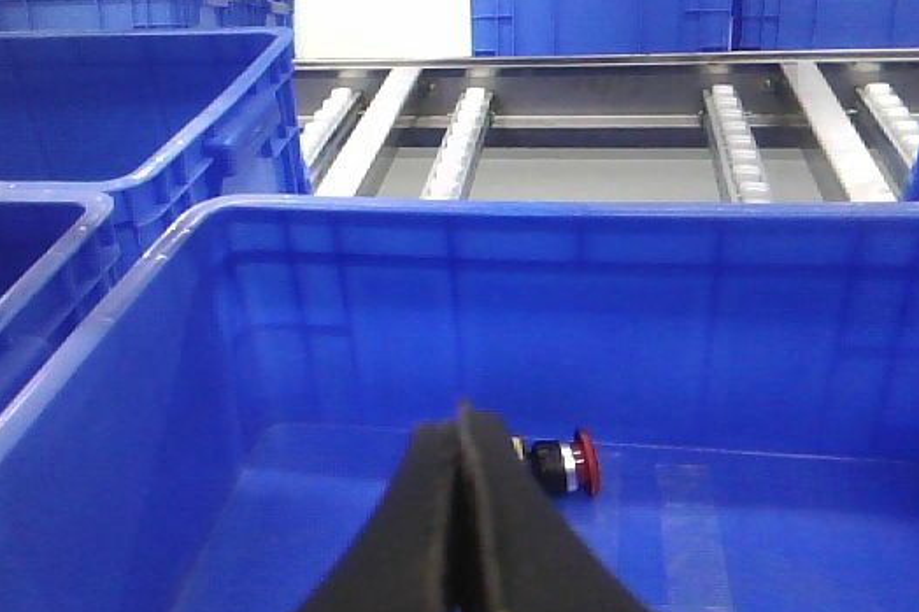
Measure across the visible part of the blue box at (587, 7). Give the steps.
Physical span ≈ 43.0 cm
Opposite edges: (471, 10), (733, 4)
Span in the image = √((733 - 471)² + (10 - 4)²) = 262 px
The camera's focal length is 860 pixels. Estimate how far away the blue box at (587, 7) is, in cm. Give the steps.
Distance from the camera = focal length · physical span / span in the image = 860 · 43.0 / 262 = 141.1 cm
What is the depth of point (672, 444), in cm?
51.5
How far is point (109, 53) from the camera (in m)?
0.807
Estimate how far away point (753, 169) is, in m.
0.887
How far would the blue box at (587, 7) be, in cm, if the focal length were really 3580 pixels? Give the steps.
Distance from the camera = focal length · physical span / span in the image = 3580 · 43.0 / 262 = 587.6 cm
